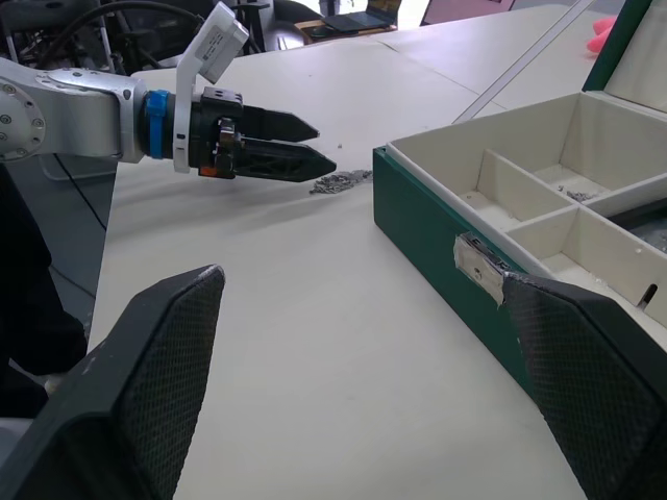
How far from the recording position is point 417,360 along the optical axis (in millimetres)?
199

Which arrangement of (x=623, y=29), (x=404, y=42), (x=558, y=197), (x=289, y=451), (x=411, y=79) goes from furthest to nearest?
(x=404, y=42)
(x=411, y=79)
(x=623, y=29)
(x=558, y=197)
(x=289, y=451)

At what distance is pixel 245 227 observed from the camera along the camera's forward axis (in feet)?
0.967

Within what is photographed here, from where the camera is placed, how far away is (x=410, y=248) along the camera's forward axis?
9.71 inches

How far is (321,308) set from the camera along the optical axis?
229 millimetres

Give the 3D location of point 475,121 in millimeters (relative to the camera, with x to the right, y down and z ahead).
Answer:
(95, -86, 269)

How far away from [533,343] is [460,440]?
99 millimetres

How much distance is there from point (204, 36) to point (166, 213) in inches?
5.19

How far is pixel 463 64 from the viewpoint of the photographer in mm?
546

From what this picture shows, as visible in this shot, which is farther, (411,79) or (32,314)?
(32,314)

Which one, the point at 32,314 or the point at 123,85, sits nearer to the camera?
the point at 123,85

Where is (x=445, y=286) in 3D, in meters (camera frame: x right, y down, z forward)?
(0.061, 0.019, 0.221)

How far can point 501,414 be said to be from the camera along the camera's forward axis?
175 mm

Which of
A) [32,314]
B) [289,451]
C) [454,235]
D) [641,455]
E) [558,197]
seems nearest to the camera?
[641,455]

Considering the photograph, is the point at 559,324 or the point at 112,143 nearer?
the point at 559,324

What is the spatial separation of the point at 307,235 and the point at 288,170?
54 mm

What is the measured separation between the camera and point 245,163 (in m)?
0.287

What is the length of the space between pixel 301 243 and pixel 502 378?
0.148 metres

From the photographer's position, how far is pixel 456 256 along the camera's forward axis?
188 millimetres

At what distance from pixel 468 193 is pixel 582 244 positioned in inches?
3.43

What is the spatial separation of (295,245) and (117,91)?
160 millimetres

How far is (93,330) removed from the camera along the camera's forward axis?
23.0 cm

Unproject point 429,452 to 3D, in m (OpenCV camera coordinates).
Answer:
(0.039, 0.081, 0.165)
